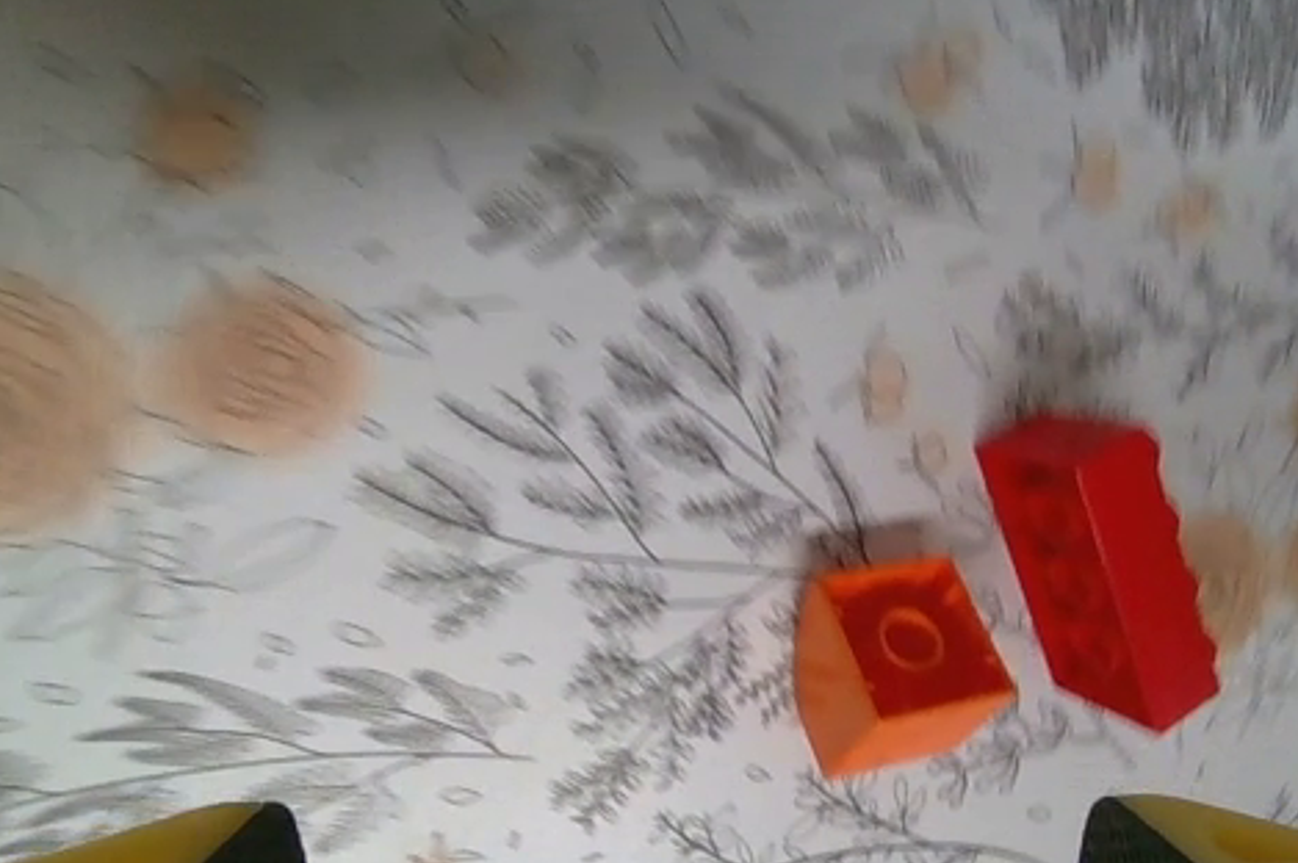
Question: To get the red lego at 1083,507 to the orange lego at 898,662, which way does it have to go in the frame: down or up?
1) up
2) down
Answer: 2

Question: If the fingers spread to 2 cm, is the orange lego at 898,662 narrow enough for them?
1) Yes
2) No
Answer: 2

